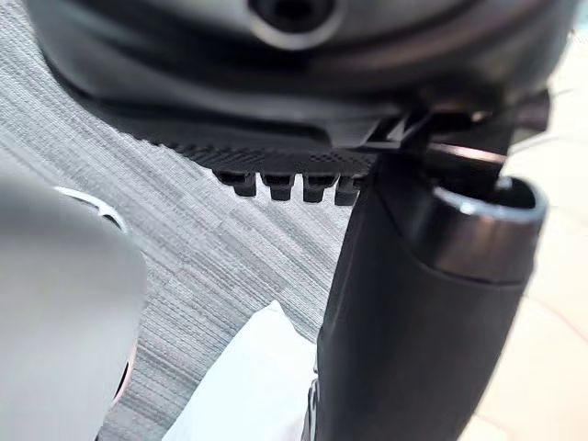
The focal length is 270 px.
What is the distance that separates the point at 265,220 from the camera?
608 millimetres

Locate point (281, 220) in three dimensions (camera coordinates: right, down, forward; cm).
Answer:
(-5.5, -3.5, 62.4)

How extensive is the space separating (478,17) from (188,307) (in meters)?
0.588

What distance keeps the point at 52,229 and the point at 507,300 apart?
0.198m

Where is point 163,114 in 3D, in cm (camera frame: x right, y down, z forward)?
(-2.5, -2.2, 4.9)

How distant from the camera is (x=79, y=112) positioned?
1.631 feet

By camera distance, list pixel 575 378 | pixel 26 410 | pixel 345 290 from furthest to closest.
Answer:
pixel 575 378
pixel 26 410
pixel 345 290

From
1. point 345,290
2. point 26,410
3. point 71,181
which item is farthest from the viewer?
point 71,181

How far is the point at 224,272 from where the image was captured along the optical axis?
1.863 ft

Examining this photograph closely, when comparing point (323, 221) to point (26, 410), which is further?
point (323, 221)

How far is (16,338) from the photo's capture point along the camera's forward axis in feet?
0.408

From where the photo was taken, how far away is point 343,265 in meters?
0.072

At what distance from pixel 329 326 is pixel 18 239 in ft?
0.503

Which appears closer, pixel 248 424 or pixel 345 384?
pixel 345 384

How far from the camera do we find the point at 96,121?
50.5 cm

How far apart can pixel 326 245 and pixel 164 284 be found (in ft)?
1.167

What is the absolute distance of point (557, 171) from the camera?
18.22 inches

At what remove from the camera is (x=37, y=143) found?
18.58 inches

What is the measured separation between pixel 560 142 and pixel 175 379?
83.5 centimetres

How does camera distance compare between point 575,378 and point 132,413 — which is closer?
point 575,378

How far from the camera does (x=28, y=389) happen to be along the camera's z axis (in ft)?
0.420

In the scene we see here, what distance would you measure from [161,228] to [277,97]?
0.557 m

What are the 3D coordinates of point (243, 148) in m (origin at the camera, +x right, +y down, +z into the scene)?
(-0.014, -0.020, 0.062)
